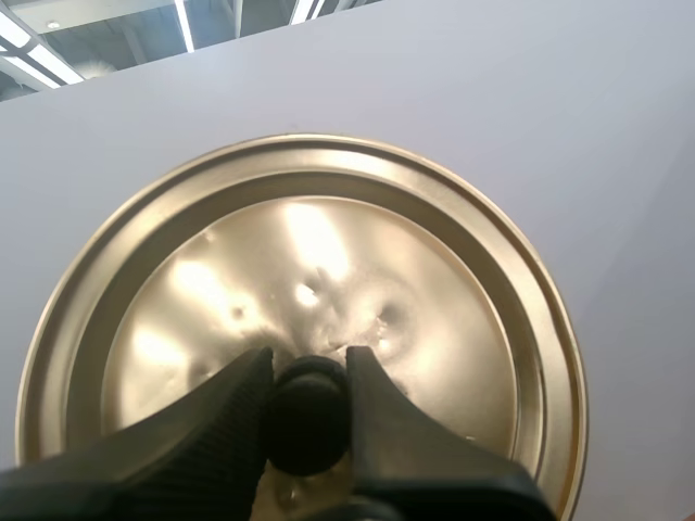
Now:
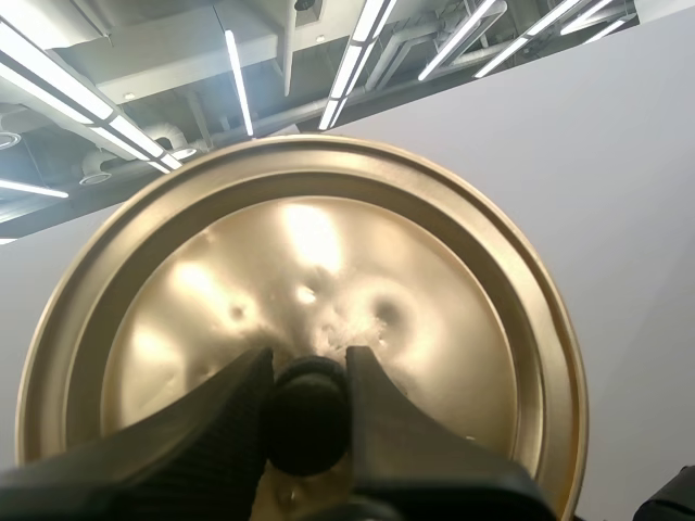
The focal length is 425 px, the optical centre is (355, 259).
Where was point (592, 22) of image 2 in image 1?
out of view
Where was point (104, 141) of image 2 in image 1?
[24, 76]
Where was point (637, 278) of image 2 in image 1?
[605, 227]
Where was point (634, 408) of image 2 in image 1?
[591, 363]
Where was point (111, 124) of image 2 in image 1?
[29, 54]
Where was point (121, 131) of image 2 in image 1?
[42, 64]
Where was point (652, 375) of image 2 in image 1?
[610, 329]
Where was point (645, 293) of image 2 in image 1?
[611, 244]
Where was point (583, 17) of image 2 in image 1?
out of view
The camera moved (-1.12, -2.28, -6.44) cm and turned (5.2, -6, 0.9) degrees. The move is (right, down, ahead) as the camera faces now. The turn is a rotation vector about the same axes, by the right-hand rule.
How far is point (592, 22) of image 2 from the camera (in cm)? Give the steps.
Same point in image 1: out of view, so can't triangulate
Depth ≈ 347.2 cm
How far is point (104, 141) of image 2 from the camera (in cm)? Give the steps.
Same point in image 1: (24, 76)
Lens distortion: small
With the camera's turn undone = (24, 76) rotated by (-5.2, 6, -0.9) degrees = (97, 135)
Disparity in x = 97 - 104 = -7 px, too small to triangulate
Depth ≈ 267.4 cm
